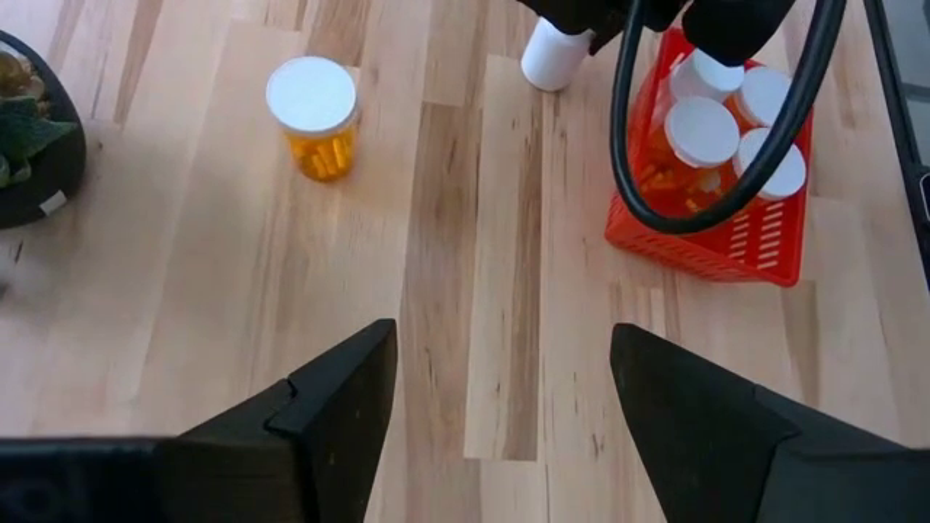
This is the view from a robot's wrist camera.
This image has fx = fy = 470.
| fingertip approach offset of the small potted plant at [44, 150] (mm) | 126 |
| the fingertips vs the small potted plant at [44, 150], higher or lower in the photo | lower |
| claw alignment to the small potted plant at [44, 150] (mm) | 209 left; 32 up |
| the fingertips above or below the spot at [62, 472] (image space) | above |
